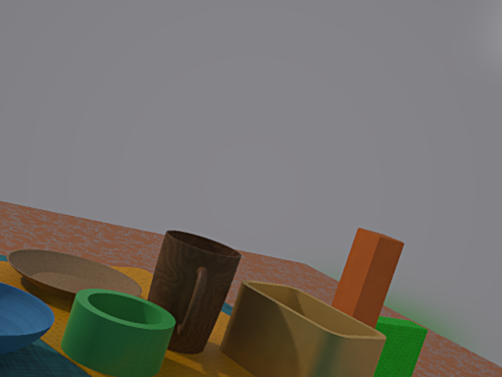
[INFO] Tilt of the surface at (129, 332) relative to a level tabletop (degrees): 89
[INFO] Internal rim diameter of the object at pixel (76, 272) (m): 0.161
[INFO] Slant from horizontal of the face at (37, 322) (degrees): 51
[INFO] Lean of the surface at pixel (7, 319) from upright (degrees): 51
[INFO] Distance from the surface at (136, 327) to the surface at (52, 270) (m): 0.289
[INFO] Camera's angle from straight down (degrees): 87
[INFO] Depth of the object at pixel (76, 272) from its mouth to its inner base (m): 0.018
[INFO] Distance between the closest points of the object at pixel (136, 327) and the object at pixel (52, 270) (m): 0.055
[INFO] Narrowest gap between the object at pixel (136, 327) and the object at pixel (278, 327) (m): 0.105
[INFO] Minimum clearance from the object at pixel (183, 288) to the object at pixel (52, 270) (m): 0.030
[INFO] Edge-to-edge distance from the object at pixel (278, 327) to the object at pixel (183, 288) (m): 0.015
